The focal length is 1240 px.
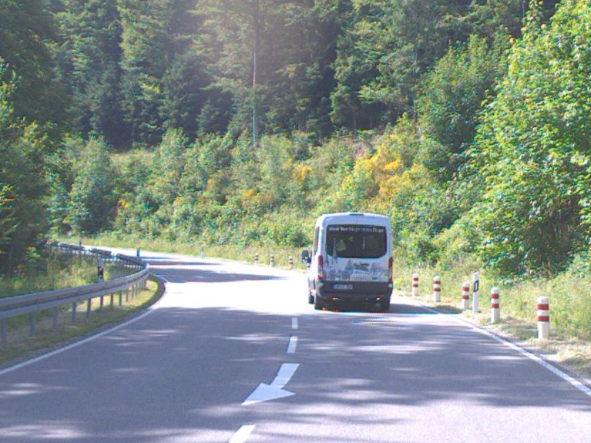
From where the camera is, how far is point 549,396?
45.1 ft

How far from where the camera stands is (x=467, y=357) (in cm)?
1870

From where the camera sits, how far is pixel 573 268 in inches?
1280

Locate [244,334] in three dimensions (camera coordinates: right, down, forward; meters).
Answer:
(-0.95, 2.04, 23.84)

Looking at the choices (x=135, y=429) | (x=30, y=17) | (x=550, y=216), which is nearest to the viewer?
(x=135, y=429)

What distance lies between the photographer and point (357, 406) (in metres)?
12.9

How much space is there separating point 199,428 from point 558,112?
2221 cm

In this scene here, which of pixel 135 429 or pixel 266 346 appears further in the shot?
pixel 266 346

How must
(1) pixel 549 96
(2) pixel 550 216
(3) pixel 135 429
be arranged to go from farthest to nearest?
(2) pixel 550 216 → (1) pixel 549 96 → (3) pixel 135 429

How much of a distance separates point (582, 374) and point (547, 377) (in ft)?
2.17

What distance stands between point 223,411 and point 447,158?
54751mm

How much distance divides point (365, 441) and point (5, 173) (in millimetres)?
38506

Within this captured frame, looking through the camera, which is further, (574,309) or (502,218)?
(502,218)

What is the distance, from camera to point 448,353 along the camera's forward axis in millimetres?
19567

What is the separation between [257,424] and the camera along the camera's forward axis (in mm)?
11583

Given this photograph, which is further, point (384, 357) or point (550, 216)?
point (550, 216)

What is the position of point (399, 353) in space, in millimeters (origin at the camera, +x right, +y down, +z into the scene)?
(1624, 1965, 19421)

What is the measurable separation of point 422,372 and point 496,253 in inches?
805

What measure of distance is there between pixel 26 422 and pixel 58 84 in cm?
5996

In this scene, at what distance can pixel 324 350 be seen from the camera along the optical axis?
20165mm

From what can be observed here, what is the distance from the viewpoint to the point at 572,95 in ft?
101

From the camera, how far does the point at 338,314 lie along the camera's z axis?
3095 cm

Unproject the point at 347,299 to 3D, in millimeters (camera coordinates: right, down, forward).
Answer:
(1336, 1877, 31665)
